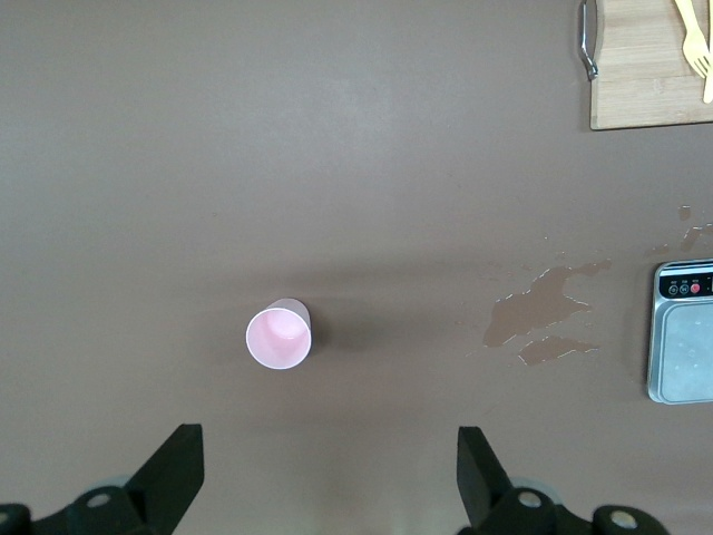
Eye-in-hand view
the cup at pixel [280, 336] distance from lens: 0.581 m.
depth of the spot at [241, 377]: 0.604 m.
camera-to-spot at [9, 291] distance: 0.569 m.
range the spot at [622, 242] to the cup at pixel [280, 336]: 0.476 m.
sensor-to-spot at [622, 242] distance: 0.575 m.
